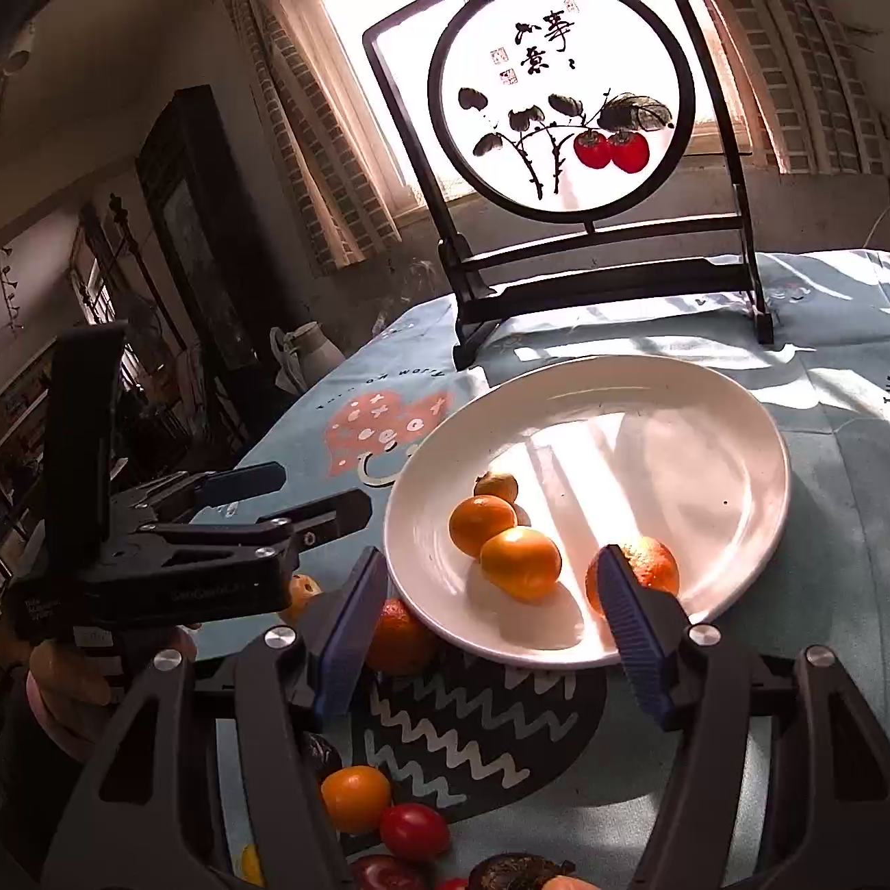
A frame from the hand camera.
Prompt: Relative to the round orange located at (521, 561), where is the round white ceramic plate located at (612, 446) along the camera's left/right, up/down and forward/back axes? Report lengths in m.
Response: 0.071 metres to the right, then 0.057 metres up, then 0.090 metres forward.

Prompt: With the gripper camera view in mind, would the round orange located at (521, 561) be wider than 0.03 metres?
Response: Yes.

